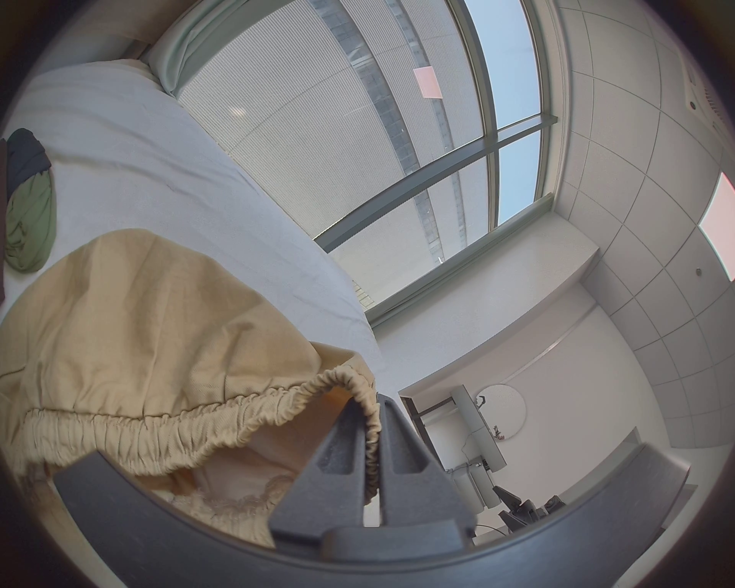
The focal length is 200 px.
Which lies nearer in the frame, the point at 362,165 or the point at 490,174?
the point at 362,165

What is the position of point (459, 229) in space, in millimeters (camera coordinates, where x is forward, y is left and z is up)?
(1787, -914, 635)

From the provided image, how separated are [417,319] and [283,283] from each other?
1.594 m

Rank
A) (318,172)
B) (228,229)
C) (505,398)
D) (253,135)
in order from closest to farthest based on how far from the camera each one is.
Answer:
(228,229) < (253,135) < (318,172) < (505,398)

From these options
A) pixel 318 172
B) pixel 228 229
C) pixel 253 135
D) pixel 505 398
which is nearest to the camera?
pixel 228 229

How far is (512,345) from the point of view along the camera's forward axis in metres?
2.025

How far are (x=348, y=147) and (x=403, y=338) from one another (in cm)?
169.9

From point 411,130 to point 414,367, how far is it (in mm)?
1944

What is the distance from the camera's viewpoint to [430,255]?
1.915 meters

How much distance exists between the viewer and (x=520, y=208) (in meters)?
1.842

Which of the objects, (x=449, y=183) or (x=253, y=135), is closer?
(x=253, y=135)

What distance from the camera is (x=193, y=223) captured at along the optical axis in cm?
36.1

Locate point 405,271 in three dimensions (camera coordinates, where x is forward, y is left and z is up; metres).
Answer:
(1.963, -0.392, 0.223)

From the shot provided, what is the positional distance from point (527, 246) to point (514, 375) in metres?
1.477

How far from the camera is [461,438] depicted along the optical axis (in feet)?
6.000

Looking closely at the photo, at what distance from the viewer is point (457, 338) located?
1.750 m

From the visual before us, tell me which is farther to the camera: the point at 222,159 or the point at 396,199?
the point at 396,199

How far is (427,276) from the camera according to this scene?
193.8 cm

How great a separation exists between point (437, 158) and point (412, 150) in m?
0.240

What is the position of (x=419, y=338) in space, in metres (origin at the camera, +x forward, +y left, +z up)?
(1.895, -0.522, -0.443)

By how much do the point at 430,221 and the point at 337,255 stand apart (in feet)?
2.765

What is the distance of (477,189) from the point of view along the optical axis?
4.914ft

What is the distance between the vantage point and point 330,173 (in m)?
1.127
